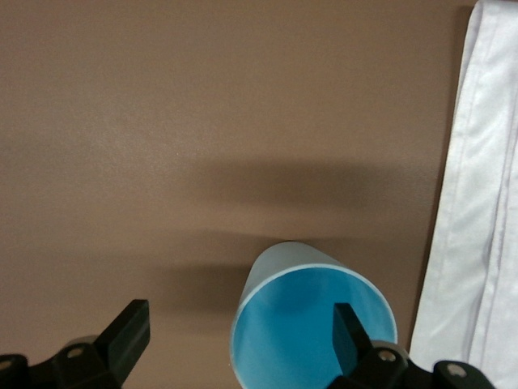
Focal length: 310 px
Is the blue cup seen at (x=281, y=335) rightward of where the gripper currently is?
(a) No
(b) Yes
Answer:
(b)
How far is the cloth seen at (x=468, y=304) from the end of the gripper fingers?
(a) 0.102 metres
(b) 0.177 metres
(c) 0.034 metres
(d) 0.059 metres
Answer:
(b)
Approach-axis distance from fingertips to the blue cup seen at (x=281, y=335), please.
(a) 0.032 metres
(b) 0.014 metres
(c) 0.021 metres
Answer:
(a)
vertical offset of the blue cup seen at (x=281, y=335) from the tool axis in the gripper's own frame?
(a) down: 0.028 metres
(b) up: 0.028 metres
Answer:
(a)
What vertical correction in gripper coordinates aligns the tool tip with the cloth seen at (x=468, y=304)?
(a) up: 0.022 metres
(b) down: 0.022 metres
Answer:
(b)
